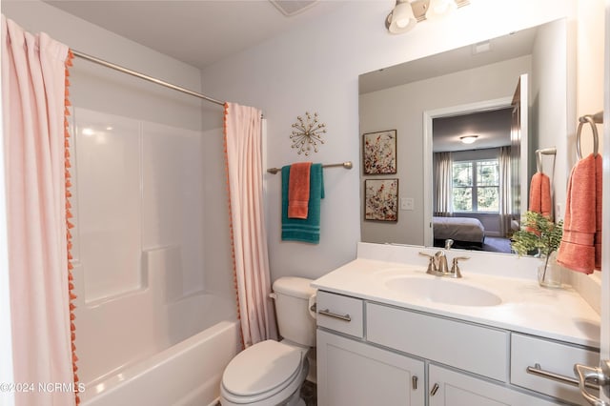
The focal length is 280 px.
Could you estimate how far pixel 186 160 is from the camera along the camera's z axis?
2.50 meters

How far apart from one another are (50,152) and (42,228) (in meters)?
0.30

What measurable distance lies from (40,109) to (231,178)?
0.93m

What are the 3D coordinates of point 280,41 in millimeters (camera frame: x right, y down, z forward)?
(-174, -1156, 2037)

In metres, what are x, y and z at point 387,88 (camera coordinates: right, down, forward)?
(0.47, -0.65, 1.62)

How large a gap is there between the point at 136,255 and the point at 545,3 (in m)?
2.77

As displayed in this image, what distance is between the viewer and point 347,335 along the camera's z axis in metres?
1.22

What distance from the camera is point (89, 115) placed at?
1885mm

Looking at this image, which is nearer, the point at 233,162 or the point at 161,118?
the point at 233,162

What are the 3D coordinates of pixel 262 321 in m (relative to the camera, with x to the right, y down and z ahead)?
(-0.29, 0.81, 1.94)

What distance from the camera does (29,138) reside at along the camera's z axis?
42.6 inches

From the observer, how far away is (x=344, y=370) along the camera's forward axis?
48.2 inches

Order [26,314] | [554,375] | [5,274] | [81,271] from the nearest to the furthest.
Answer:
[5,274], [554,375], [26,314], [81,271]

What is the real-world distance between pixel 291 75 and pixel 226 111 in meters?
0.53

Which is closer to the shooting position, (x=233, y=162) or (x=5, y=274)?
(x=5, y=274)

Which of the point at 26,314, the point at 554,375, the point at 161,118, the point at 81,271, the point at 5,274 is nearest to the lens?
the point at 5,274

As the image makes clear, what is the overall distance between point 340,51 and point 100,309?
228cm

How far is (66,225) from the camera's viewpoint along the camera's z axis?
1.20 m

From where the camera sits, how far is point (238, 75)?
2299mm

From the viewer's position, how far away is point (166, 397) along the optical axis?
1442 millimetres

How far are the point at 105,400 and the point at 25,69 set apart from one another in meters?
1.39

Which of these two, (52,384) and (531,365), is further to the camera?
(52,384)

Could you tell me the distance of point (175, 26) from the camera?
6.33ft
